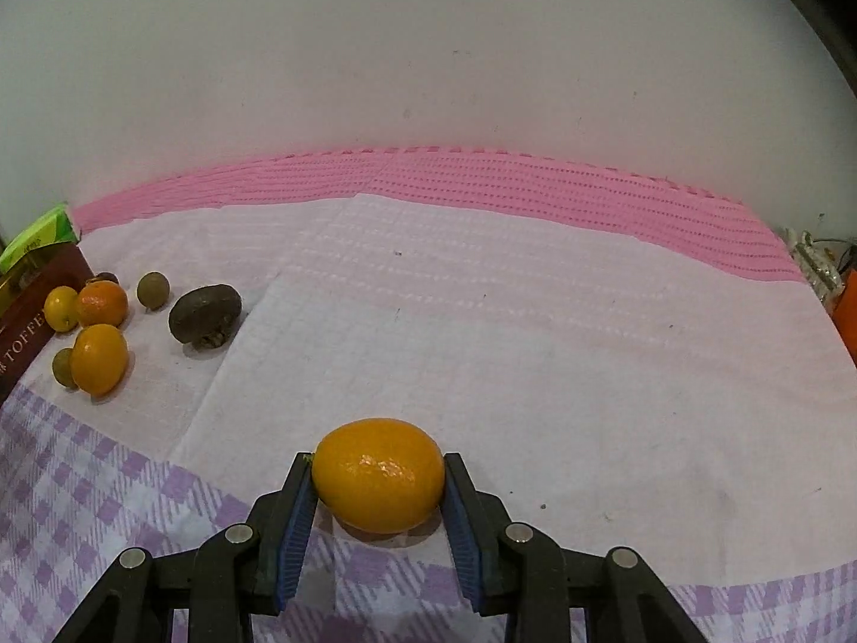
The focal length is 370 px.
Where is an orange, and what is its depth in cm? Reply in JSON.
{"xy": [378, 471], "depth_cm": 9.7}
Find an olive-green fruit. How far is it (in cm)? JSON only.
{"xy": [152, 288], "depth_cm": 20.8}
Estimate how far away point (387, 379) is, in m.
0.158
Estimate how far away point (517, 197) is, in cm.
26.8
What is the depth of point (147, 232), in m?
0.320
